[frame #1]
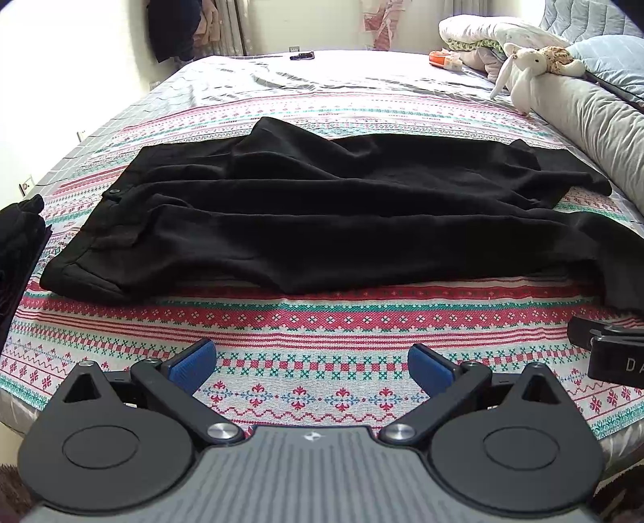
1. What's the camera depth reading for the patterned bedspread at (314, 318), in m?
0.236 m
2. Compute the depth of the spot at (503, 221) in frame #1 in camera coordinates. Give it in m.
0.240 m
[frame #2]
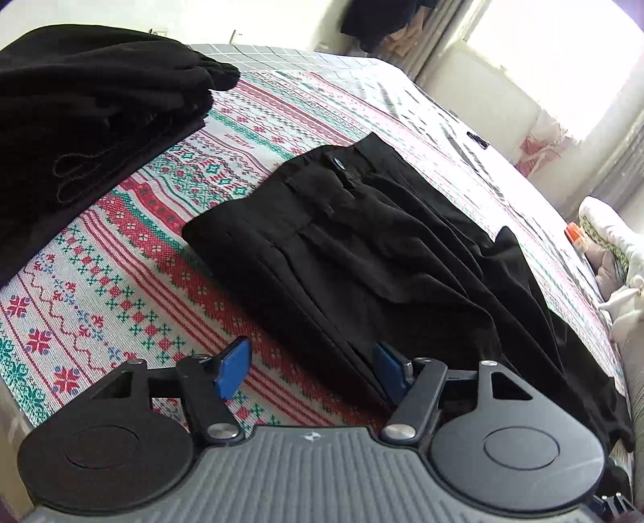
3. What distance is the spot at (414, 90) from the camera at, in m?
1.189 m
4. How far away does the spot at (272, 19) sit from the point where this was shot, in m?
1.212 m
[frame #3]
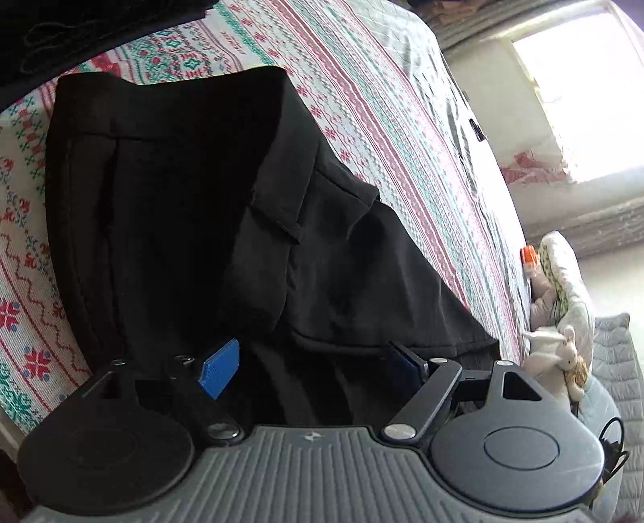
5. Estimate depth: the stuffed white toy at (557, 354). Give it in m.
0.694 m
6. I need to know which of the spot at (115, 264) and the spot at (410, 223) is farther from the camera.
the spot at (410, 223)
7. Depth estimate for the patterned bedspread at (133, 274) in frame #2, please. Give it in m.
0.157 m
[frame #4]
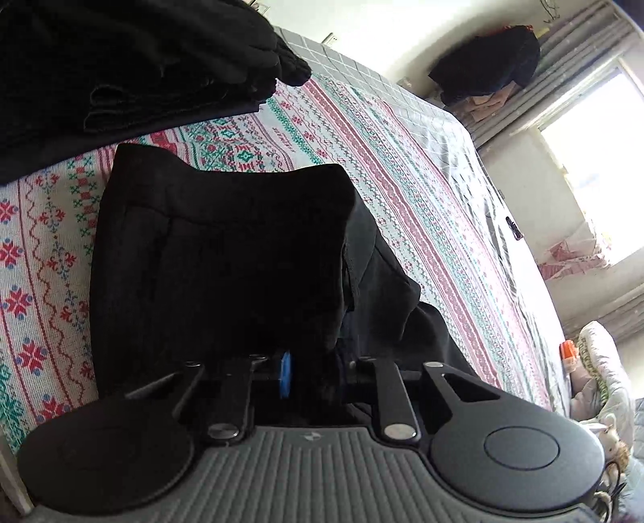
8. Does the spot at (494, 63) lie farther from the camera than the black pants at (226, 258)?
yes
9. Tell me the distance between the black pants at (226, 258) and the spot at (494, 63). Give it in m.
2.331 m
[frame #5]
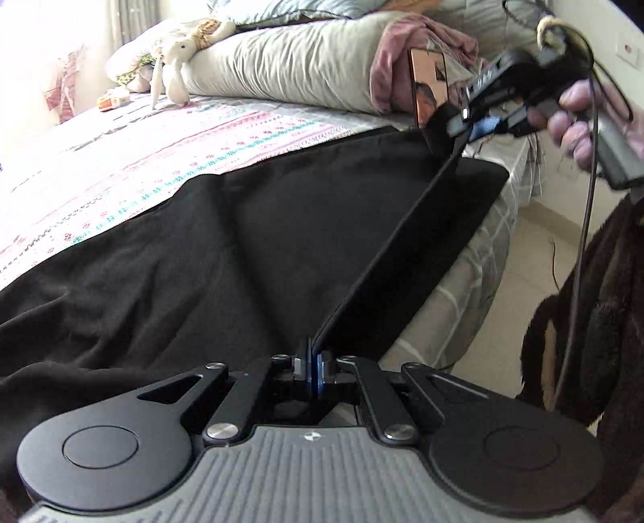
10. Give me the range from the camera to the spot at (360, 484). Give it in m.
0.045 m
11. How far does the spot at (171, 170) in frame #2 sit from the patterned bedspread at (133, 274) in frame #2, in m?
0.111 m
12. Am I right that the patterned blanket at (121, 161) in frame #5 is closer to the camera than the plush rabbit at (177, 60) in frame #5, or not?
yes
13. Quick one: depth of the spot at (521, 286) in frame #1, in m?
0.236 m
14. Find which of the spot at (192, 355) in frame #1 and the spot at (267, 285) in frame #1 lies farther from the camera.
the spot at (267, 285) in frame #1
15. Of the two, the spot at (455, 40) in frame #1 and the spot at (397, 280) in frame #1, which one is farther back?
the spot at (455, 40) in frame #1
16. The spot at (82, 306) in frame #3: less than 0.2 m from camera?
yes
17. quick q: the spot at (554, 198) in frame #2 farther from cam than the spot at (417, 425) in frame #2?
yes
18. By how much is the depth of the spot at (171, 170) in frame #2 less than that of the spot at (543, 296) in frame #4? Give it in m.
0.778 m
